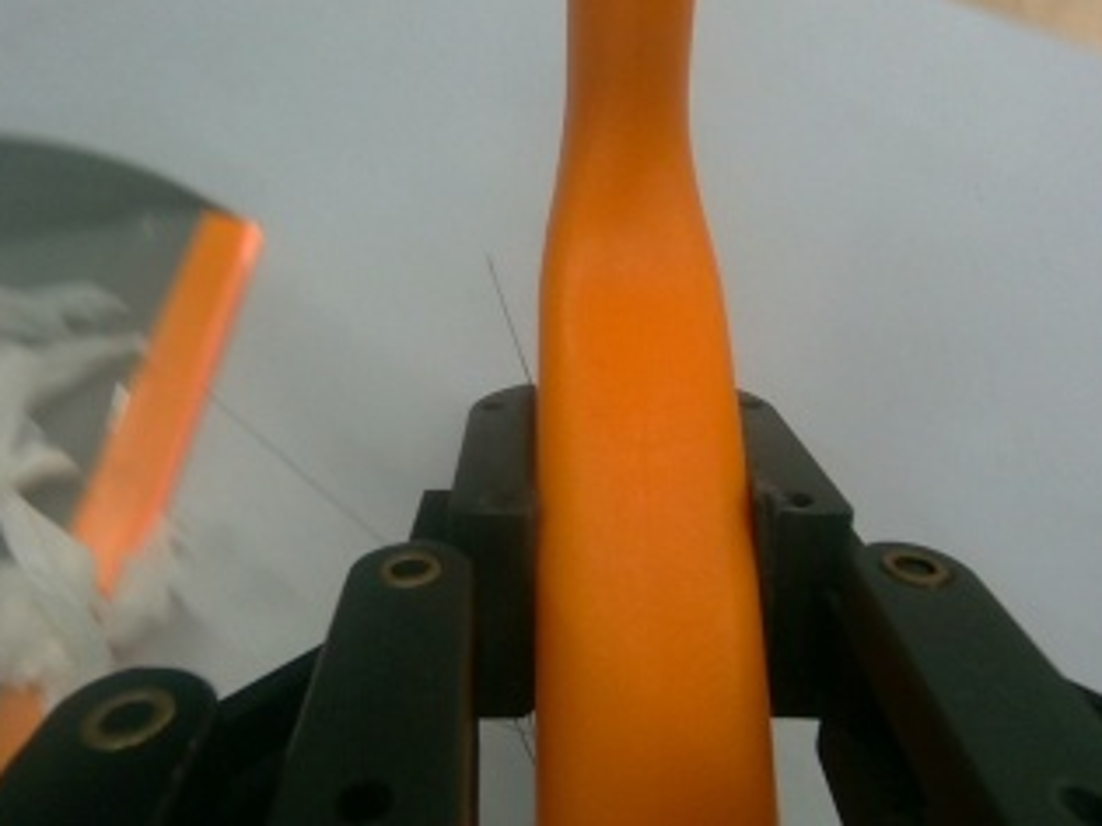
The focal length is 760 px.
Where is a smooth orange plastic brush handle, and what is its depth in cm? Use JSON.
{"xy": [655, 712], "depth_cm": 7.2}
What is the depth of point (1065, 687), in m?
0.06
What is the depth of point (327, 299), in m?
0.21
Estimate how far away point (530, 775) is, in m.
0.15
